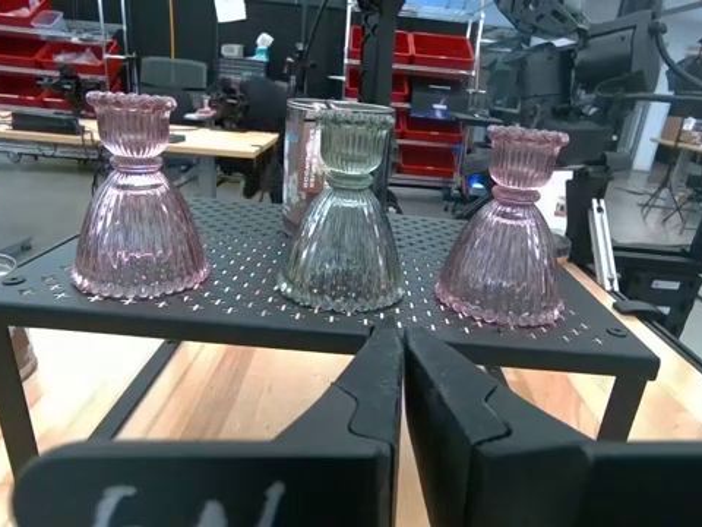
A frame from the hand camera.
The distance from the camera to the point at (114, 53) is 363.5 centimetres.
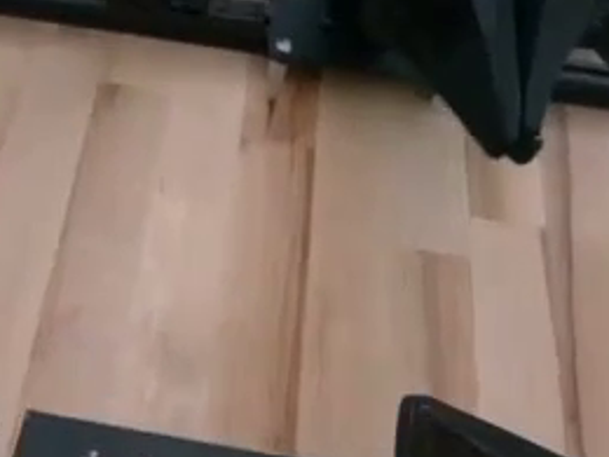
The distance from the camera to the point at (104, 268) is 40.2 centimetres.
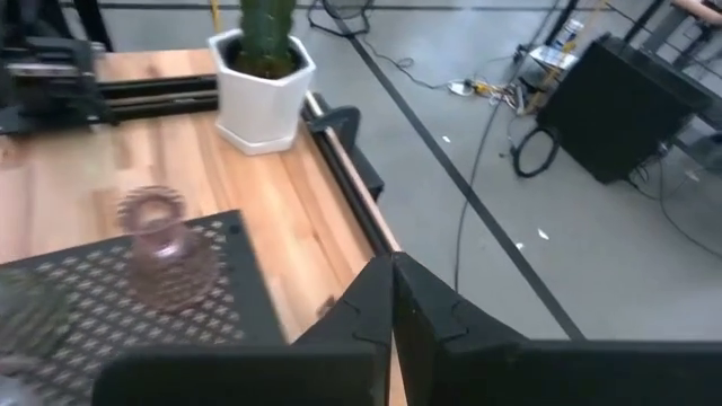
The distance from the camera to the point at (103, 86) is 57.2 centimetres.
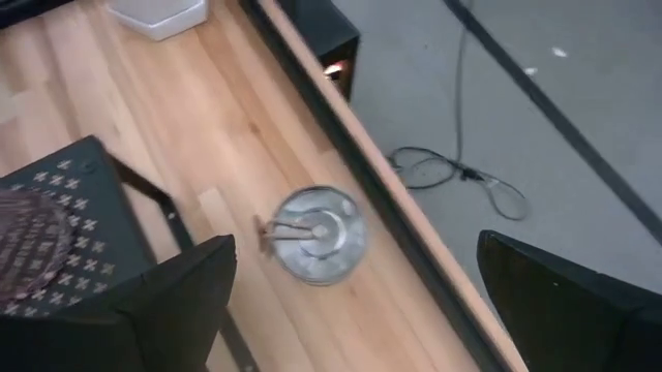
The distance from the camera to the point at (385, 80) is 140.0 centimetres.
